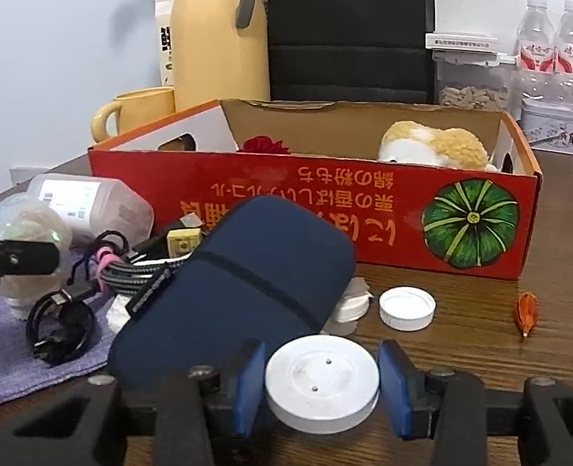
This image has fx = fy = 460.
Looking through the camera, point (x=11, y=355) is about 219 millimeters away.
Looking through the camera, the white round disc @ (x=321, y=381) is about 131 millimeters away.
Looking through the camera, point (x=315, y=415) is about 121 millimeters away.
Looking through the camera, point (x=163, y=406) is about 80 millimeters away.
Looking through the camera, the purple cloth @ (x=10, y=353) is about 220 millimeters away.
Looking through the camera, the red cardboard box @ (x=353, y=216) is about 286 millimeters away.
Point (x=151, y=304) appears at a camera distance of 186 millimeters.
Comparing how far point (x=178, y=428) and point (x=470, y=280) are from the camera, the nearer is point (x=178, y=428).
